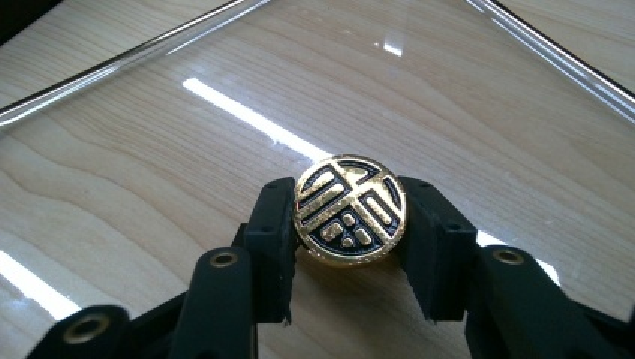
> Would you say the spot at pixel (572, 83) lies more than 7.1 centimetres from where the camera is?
yes
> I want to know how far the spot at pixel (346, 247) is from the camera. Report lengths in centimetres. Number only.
7.9
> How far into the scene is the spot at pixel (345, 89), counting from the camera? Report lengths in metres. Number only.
0.146
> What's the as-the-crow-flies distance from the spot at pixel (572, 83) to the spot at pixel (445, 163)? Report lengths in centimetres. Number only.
7.4
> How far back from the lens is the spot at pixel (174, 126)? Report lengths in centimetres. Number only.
14.0
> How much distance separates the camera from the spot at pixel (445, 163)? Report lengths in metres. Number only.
0.128
